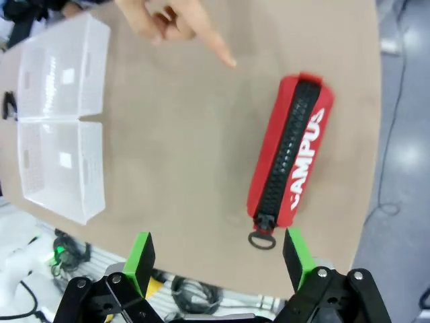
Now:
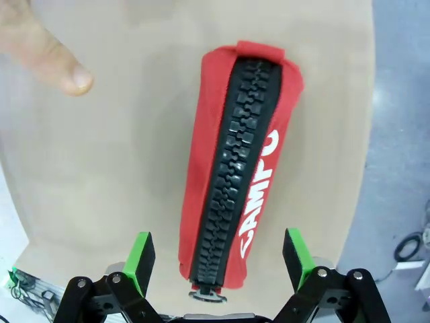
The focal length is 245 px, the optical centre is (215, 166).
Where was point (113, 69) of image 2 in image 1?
[220, 83]
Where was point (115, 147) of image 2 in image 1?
[213, 132]
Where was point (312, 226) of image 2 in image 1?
[340, 204]
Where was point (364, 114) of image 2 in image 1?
[374, 125]
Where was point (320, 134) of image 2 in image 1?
[345, 136]
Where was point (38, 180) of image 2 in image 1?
[139, 153]
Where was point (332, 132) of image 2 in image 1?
[353, 135]
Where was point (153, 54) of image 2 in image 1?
[248, 77]
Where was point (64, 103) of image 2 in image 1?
[180, 99]
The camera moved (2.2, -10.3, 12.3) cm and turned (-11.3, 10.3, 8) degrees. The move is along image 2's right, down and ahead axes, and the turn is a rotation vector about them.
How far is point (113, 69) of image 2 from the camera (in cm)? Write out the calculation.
In image 1: (220, 83)
Lens distortion: too large to triangulate
Depth ≈ 21.7 cm
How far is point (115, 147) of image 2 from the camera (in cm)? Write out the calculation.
In image 1: (213, 132)
Lens distortion: too large to triangulate
Depth ≈ 24.9 cm
